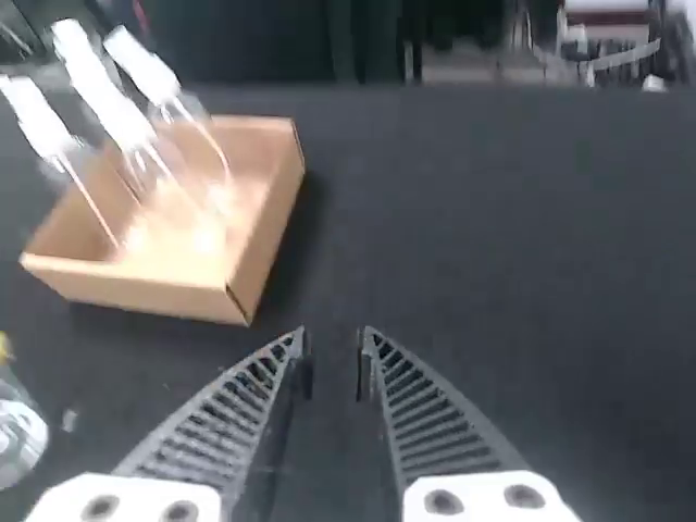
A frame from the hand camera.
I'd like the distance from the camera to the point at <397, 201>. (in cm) 35.4 centimeters
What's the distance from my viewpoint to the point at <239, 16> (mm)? 631 millimeters
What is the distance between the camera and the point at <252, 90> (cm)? 45.2 centimeters
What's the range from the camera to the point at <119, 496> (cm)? 7.4 centimeters
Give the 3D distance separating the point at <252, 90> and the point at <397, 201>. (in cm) 19.5 centimeters
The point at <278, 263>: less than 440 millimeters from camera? yes
